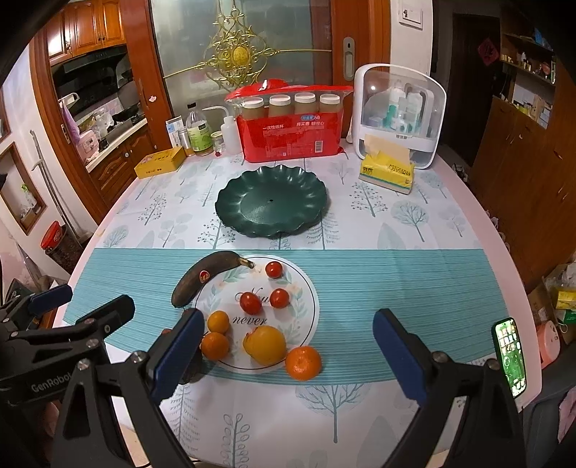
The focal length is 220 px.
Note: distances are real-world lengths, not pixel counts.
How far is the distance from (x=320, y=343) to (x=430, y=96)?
63.5cm

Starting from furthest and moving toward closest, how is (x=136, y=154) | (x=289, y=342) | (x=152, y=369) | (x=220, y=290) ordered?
1. (x=136, y=154)
2. (x=220, y=290)
3. (x=289, y=342)
4. (x=152, y=369)

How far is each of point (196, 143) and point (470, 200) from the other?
88.3cm

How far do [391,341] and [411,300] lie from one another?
0.896 feet

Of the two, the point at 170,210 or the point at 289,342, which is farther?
the point at 170,210

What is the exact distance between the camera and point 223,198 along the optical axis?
18.97 inches

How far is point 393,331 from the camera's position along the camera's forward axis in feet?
0.284

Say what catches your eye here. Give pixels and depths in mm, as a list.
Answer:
- larger yellow-orange fruit (265, 344): 239 mm

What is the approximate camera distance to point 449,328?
26.1cm

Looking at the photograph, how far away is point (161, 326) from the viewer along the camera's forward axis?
0.300m

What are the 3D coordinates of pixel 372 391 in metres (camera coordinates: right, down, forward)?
(0.112, 0.206, 0.221)

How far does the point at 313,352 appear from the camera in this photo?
0.241 m

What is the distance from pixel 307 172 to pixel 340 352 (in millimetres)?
449

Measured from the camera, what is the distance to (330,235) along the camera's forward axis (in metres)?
0.411

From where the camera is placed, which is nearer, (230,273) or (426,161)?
(230,273)

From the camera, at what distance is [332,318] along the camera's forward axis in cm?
30.2

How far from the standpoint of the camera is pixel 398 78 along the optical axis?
470 millimetres

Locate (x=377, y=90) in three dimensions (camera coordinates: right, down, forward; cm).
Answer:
(25.6, -42.0, 50.4)
